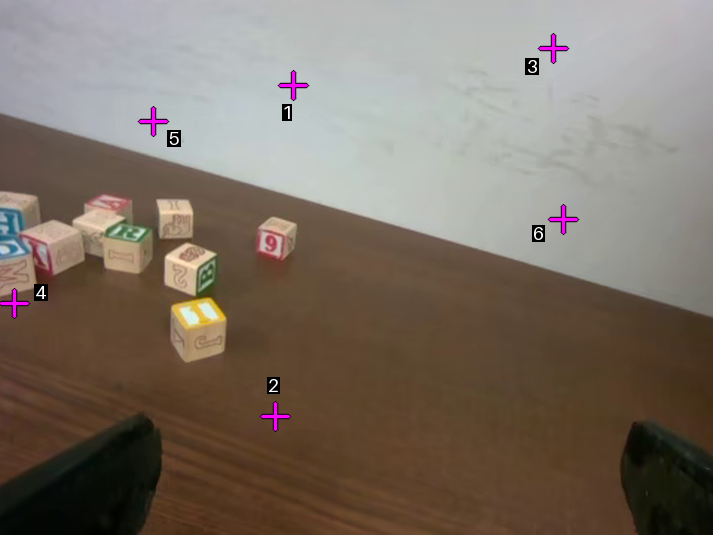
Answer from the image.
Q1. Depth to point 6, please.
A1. 58.2 cm.

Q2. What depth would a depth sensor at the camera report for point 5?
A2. 64.8 cm.

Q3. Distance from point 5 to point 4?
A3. 35.6 cm.

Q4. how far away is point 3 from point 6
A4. 19.9 cm.

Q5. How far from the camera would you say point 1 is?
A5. 58.5 cm.

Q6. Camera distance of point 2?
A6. 32.2 cm.

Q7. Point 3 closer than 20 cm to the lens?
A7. Nope.

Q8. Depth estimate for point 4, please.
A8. 36.7 cm.

